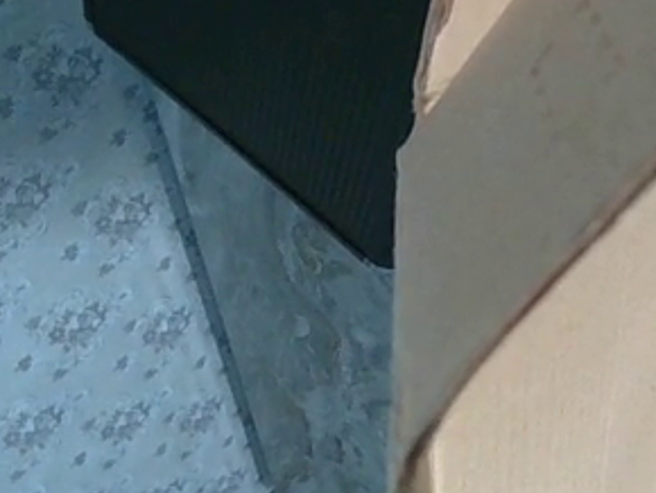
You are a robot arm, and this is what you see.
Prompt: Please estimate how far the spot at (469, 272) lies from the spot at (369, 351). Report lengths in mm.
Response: 523

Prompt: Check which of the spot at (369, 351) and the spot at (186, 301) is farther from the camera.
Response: spot at (186, 301)

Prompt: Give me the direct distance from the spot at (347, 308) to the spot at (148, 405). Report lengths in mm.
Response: 264

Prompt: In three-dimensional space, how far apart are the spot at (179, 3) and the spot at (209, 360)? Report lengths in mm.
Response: 452

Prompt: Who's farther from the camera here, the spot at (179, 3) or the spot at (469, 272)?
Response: spot at (179, 3)

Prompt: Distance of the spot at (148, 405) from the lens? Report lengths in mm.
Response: 757

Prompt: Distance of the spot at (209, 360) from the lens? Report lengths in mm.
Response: 792

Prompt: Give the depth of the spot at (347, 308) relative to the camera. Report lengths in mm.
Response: 575

